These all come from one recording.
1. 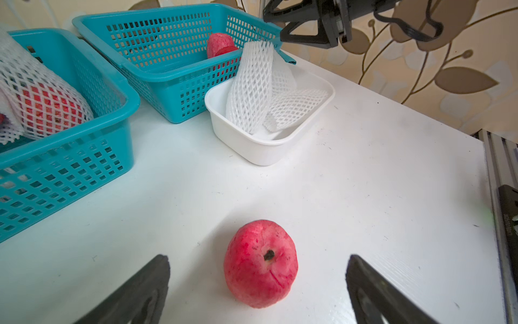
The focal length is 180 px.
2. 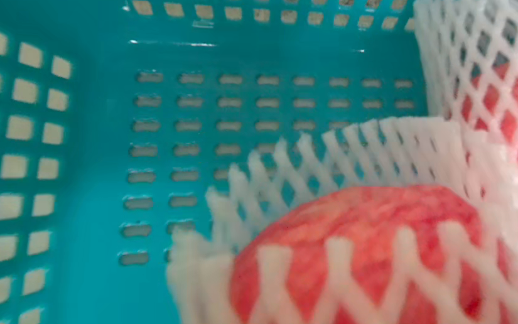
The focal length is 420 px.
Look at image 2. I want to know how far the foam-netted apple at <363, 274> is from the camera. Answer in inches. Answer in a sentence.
It's about 2.7 inches away.
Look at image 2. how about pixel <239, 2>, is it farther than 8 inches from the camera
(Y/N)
N.
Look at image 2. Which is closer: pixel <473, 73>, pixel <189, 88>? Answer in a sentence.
Pixel <473, 73> is closer to the camera.
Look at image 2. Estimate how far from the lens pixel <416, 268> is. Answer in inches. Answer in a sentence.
I'd say 2.7 inches.
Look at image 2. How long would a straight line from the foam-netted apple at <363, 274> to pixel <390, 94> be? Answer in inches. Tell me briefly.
About 5.0 inches apart.
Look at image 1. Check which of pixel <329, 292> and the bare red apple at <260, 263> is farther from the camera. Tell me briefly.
Pixel <329, 292>.
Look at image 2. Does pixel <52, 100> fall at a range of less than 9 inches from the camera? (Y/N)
Y.
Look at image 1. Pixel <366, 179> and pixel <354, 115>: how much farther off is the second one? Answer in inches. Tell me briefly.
Estimated 4.6 inches.
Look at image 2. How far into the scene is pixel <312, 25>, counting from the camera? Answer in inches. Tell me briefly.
Approximately 6.7 inches.
